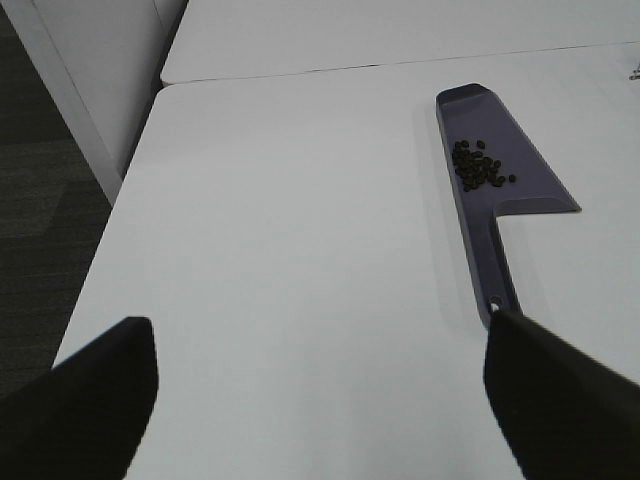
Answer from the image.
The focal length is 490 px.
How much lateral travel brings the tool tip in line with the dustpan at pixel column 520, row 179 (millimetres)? right 209
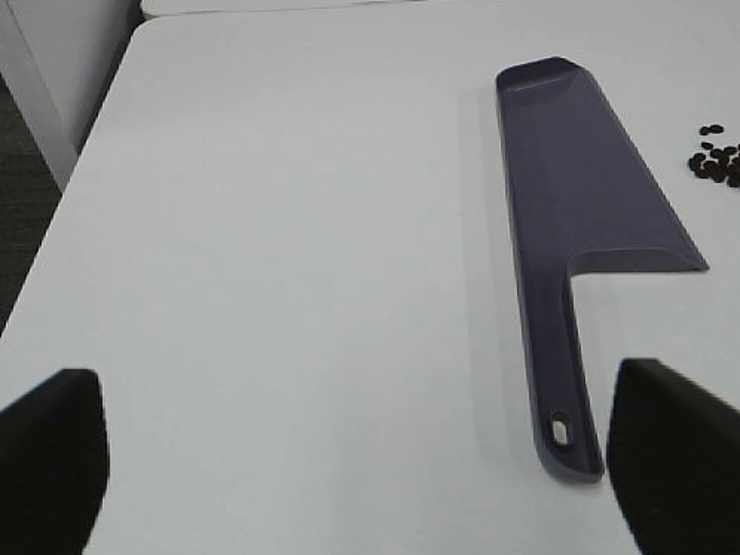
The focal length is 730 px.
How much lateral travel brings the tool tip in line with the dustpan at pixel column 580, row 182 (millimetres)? right 158
